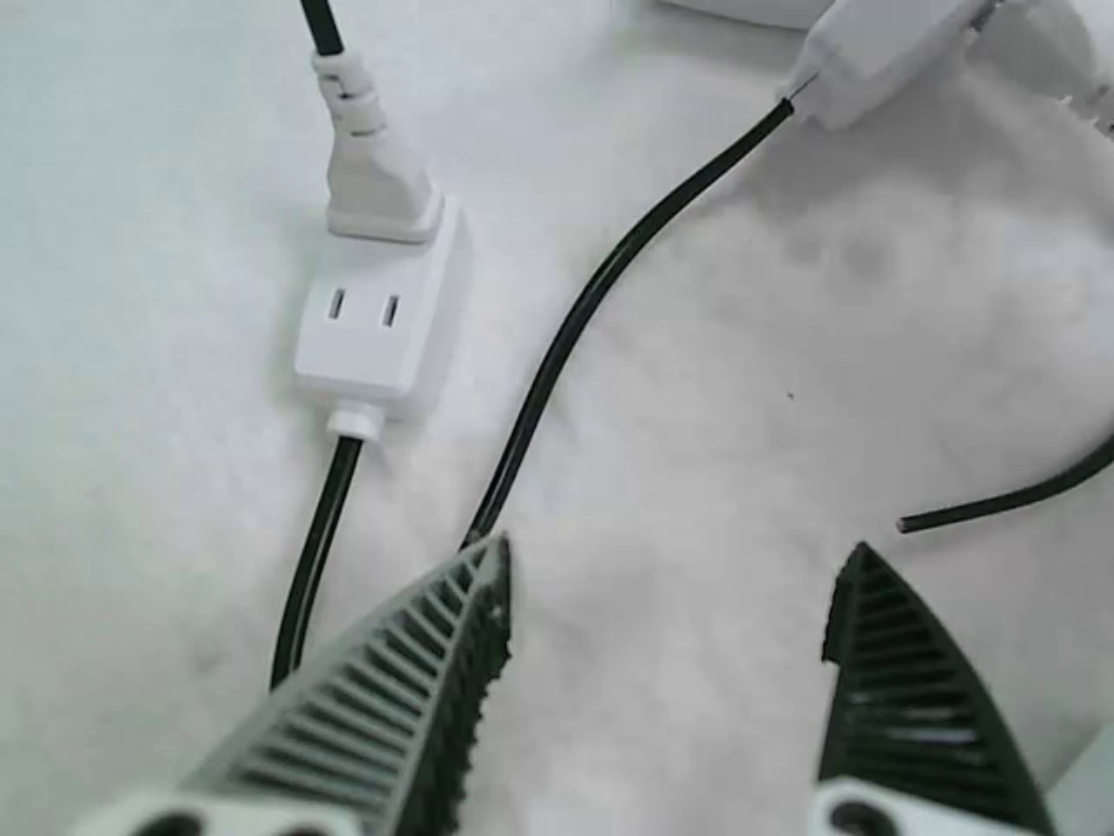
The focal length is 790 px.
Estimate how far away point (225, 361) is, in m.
0.172
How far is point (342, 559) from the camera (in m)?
0.161
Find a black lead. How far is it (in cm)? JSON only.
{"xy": [557, 349], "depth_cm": 16.3}
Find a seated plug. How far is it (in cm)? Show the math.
Pixel: (369, 173)
Edges: (372, 76), (387, 241)
Size in pixels = √((387 − 372)² + (241 − 76)²) = 166 px
Actual size ≈ 3.0 cm
Distance = focal length × actual size / size in pixels = 790 × 3.0 / 166 = 14.3 cm
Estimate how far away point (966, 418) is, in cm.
16.1
